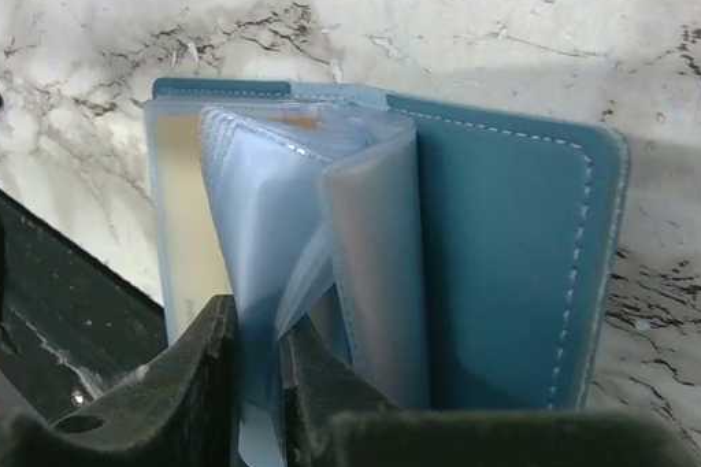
Estimate how far the card holder at <522, 175> sits to the left or right of the gripper tips. A rough figure will do.
5 cm to the right
